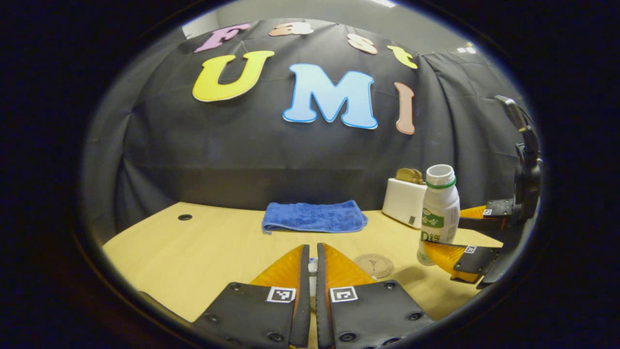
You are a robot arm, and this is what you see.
is the white toaster near x=404, y=202 nearer to camera compared to the round coaster near x=373, y=265
Answer yes or no.
no
is the surface at x=283, y=63 nearer to camera compared to the surface at x=399, y=240
Answer yes or no.
no
is the surface at x=294, y=176 nearer to camera compared to the surface at x=252, y=276
Answer yes or no.
no
is the surface at x=387, y=248 nearer to camera compared to the surface at x=386, y=215
Answer yes or no.
yes
From where this photo was taken, how far away is the surface at x=302, y=92? Give it in meters. Use a full sentence.
The distance from the camera to the surface at x=302, y=92 is 0.522 m.
